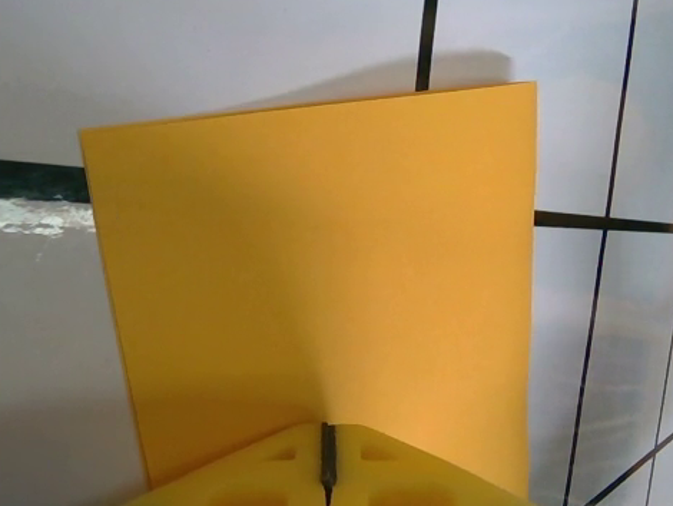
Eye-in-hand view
**does point [613, 76] sit further than 7 centimetres away from the lens
Return a boolean.**
true

**depth of point [383, 30]
Tell me briefly.**
Looking through the camera, point [383, 30] is about 9.4 centimetres away.

**What's the camera depth reading for point [166, 379]? Tell me briefly.**
Point [166, 379] has a depth from the camera of 7.4 centimetres.

**Need depth of point [616, 450] from the camera. Tell me briefly.**
The z-distance from the camera to point [616, 450] is 21.9 centimetres.

**I want to know how far point [594, 106] is from the camera. Tell me briefly.**
Looking through the camera, point [594, 106] is about 15.9 centimetres away.

**Find the distance between point [529, 271] and the camera. Tell me briefly.**
The camera is separated from point [529, 271] by 14.2 centimetres.

**depth of point [398, 79]
Answer in a sentence.**
From the look of it, point [398, 79] is 9.9 centimetres from the camera.

